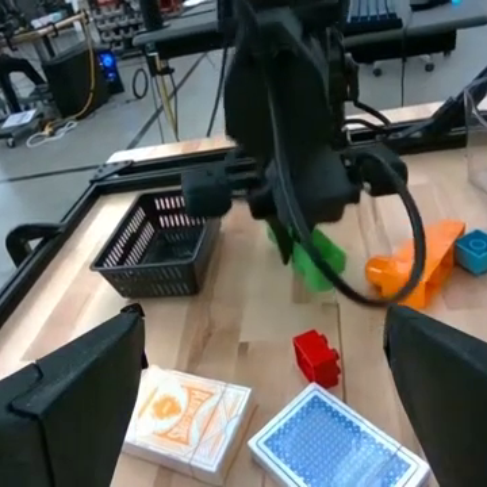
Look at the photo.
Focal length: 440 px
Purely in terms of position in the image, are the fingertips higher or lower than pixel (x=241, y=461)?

higher

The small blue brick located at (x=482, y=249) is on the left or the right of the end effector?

right

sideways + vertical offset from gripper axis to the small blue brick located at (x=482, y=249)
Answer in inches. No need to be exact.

right 8; down 3

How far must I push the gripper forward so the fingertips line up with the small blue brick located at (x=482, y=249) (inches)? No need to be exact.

10

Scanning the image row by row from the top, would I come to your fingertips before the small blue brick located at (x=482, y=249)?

no

